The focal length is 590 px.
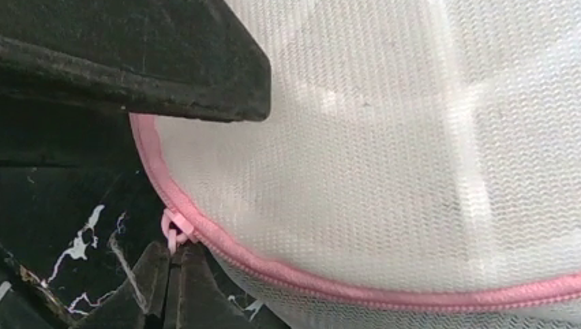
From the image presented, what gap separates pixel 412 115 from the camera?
0.122 m

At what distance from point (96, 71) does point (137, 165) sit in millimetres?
91

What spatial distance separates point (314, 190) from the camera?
0.415ft

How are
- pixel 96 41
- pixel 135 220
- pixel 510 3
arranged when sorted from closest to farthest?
pixel 96 41, pixel 510 3, pixel 135 220

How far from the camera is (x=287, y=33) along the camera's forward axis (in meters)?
0.130

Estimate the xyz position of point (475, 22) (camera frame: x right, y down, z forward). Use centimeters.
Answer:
(3.5, -2.7, 12.0)

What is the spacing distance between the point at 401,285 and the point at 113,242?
15.2 centimetres

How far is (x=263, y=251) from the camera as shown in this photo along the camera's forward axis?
12.9cm

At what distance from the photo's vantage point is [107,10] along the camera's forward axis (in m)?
0.095

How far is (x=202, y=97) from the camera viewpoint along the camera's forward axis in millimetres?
103

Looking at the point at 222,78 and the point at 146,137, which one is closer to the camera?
the point at 222,78

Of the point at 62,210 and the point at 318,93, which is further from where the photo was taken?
the point at 62,210

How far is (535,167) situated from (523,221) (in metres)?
0.011

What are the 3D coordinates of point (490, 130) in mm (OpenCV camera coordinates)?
(37, -6, 120)

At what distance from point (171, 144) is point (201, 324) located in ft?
0.193

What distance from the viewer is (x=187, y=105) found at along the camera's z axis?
0.102 meters

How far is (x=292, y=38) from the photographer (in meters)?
0.130

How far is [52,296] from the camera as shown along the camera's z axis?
9.64 inches

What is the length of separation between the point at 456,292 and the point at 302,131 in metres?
0.046

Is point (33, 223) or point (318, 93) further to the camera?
point (33, 223)

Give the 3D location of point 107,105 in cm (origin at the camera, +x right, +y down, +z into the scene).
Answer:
(-3.1, -1.0, 9.7)

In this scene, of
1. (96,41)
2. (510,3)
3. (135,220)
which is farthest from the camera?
(135,220)
